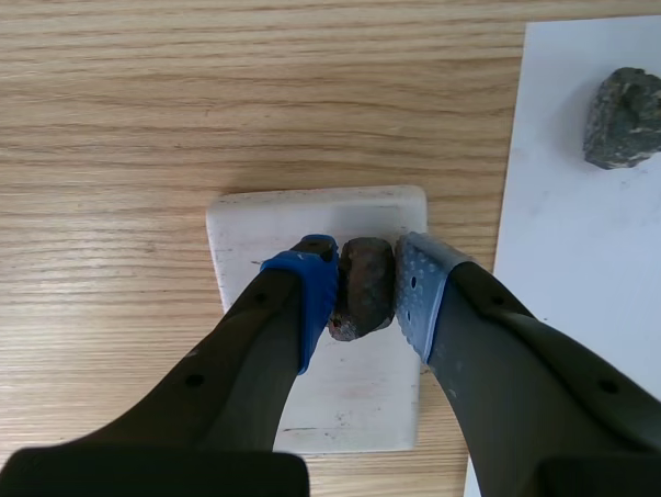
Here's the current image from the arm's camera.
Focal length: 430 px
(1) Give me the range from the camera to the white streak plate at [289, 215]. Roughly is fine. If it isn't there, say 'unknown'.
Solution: I'd estimate 116 mm.
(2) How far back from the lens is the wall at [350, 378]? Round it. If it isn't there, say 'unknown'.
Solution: unknown
